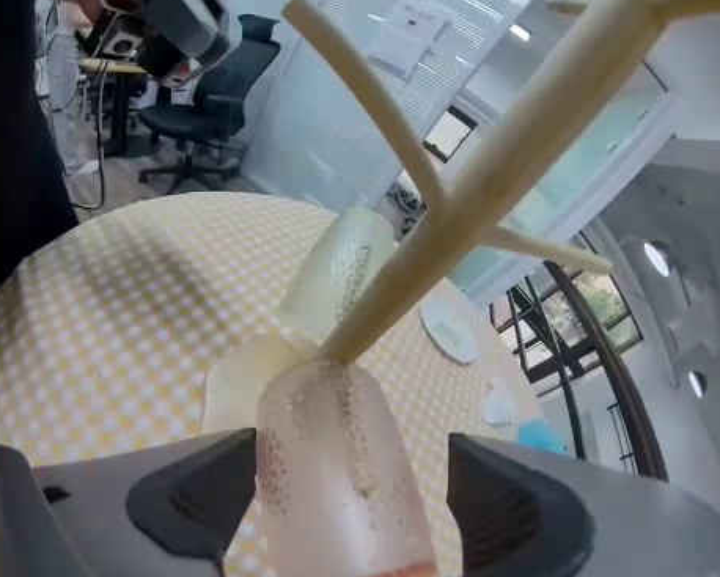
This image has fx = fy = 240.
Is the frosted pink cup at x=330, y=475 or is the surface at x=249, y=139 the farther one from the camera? the surface at x=249, y=139
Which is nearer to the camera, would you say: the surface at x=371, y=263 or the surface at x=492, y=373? the surface at x=371, y=263
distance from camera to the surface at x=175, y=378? 6.6 inches
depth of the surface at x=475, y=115 137.3 inches
